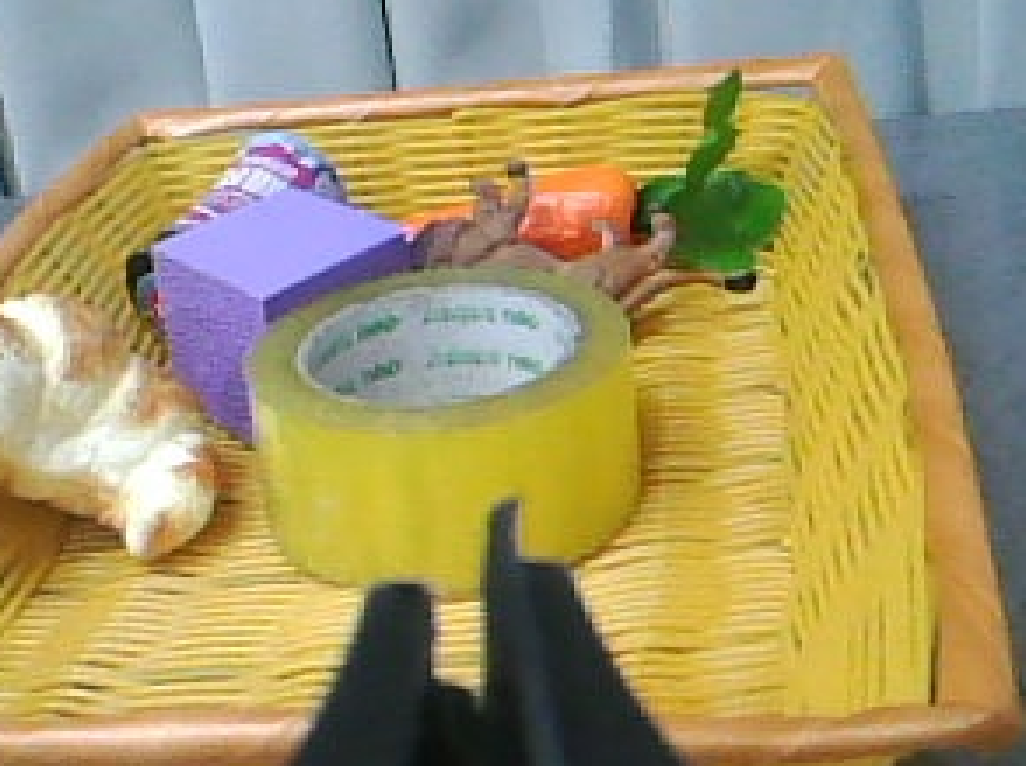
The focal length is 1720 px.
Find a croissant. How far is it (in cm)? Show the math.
Location: (50, 421)
Edges: (33, 501), (80, 303)
Size in the image = sqrt((80 - 33)**2 + (501 - 303)**2) = 204 px
True size ~ 5.8 cm
Distance = focal length * true size / size in the image = 1720 * 5.8 / 204 = 48.9 cm
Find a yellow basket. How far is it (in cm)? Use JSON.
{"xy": [873, 348], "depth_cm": 44.3}
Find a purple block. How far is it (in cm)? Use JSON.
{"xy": [271, 288], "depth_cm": 51.8}
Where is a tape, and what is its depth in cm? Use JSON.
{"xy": [446, 421], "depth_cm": 44.6}
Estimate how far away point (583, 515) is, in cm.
46.2
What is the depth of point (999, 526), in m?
0.474
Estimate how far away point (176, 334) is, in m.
0.561
